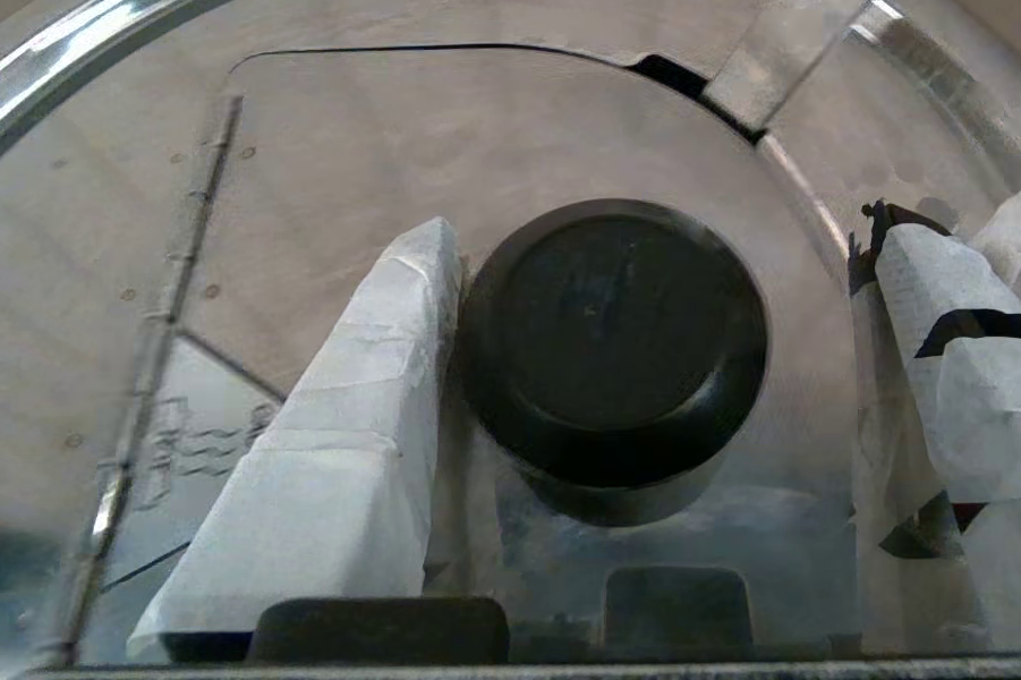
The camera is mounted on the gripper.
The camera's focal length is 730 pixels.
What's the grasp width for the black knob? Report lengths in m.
0.044 m

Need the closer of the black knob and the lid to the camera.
the black knob

